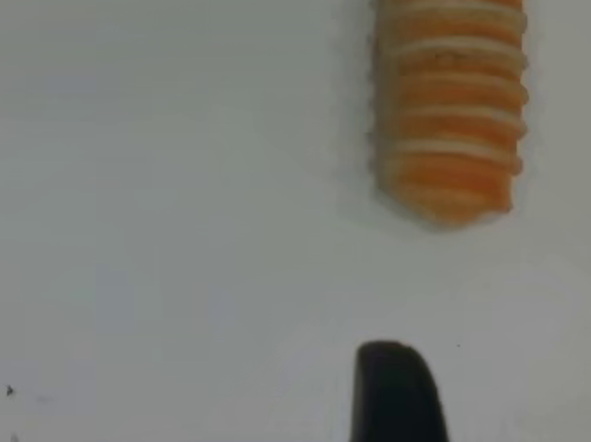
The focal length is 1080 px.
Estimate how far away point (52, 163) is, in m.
0.49
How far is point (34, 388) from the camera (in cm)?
46.2
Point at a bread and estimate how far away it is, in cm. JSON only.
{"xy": [450, 98], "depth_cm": 45.6}
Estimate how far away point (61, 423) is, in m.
0.46
